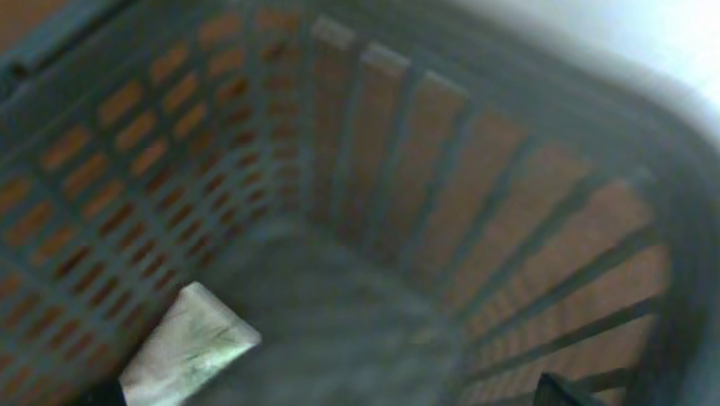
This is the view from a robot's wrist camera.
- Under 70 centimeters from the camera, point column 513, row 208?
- yes
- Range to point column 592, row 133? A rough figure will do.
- about 23 centimeters
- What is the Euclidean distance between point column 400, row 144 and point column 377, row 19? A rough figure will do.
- about 8 centimeters
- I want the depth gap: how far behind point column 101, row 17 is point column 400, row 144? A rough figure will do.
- about 8 centimeters
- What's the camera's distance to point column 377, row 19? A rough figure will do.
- about 24 centimeters
